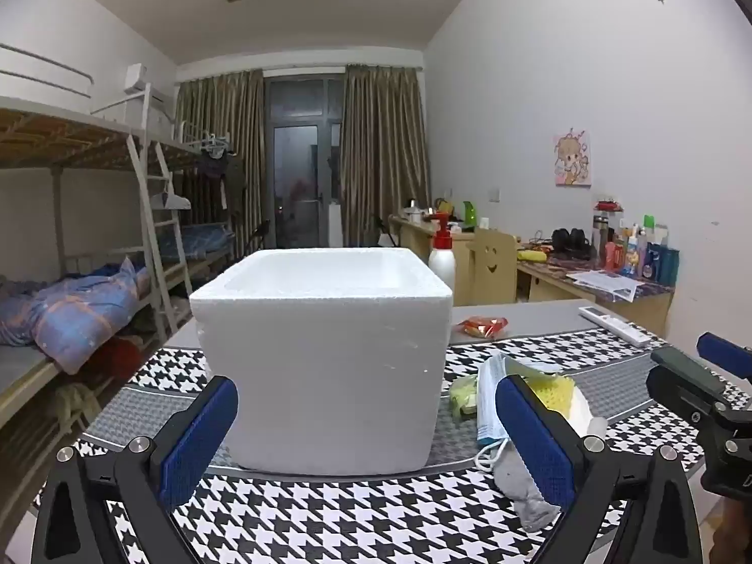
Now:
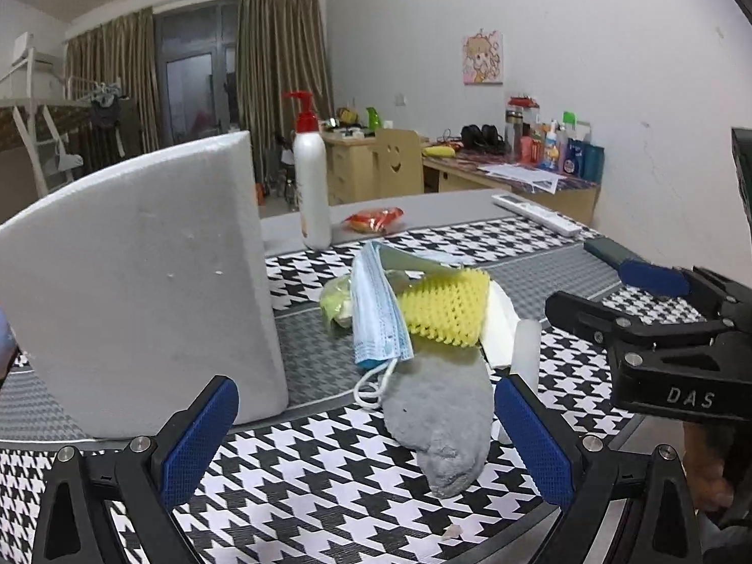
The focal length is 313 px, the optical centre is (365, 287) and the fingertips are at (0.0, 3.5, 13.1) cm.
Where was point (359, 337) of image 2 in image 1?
[483, 422]
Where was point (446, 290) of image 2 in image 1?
[543, 392]
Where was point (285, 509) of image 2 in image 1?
[420, 533]
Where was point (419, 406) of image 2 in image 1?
[518, 472]
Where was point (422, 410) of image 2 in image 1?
[521, 474]
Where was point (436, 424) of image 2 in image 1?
[533, 482]
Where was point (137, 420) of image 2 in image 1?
[293, 460]
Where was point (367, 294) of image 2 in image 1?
[491, 391]
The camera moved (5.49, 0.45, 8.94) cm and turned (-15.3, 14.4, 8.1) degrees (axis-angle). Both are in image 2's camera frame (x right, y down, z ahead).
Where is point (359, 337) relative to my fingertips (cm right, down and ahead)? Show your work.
Match in image 1: (483, 422)
Lens distortion: too large to triangulate
Estimated depth ≈ 21.5 cm
Right of the camera = (x - centre x) * depth / focal length = (359 - 365) * 21.5 / 313 = -0.4 cm
Down from the camera = (y - centre y) * depth / focal length = (337 - 287) * 21.5 / 313 = 3.4 cm
From the fingertips = (right, down, depth) - fingertips = (-0.4, 3.4, 21.5) - (0.0, 3.5, 13.1) = (-0.4, -0.1, 8.4) cm
Between the fingers? no
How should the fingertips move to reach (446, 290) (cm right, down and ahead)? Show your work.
Match in image 1: (543, 392)
Lens distortion: too large to triangulate
Estimated depth ≈ 25.6 cm
Right of the camera = (x - centre x) * depth / focal length = (446 - 365) * 25.6 / 313 = 6.6 cm
Down from the camera = (y - centre y) * depth / focal length = (290 - 287) * 25.6 / 313 = 0.2 cm
From the fingertips = (right, down, depth) - fingertips = (6.6, 0.2, 25.6) - (0.0, 3.5, 13.1) = (6.6, -3.3, 12.5) cm
Between the fingers? no
